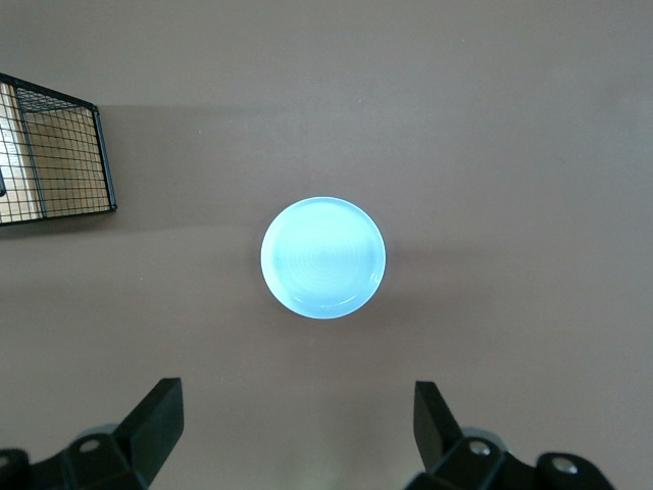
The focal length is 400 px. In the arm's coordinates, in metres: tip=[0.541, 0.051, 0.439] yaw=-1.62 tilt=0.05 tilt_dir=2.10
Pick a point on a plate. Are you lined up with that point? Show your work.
Plate: pixel (322, 249)
Spot straight below the gripper: (330, 245)
Gap right in the picture ≈ -0.011 m
Gap up in the picture ≈ -0.007 m
Picture right, in the arm's axes = (cos(yaw), sin(yaw)) = (cos(-1.62), sin(-1.62)) = (-0.049, -0.999)
Picture up, in the arm's axes = (-sin(yaw), cos(yaw)) = (0.999, -0.049)
Move = gap right · picture right + gap up · picture up = -0.011 · (-0.049, -0.999) + (-0.007) · (0.999, -0.049) = (-0.006, 0.011) m
New position = tip + move = (0.541, 0.051) + (-0.006, 0.011) = (0.535, 0.062) m
Length of the move = √((-0.006)² + 0.011²) = 0.013 m
Lined up (within 0.02 m)? 0.013 < 0.02, so yes
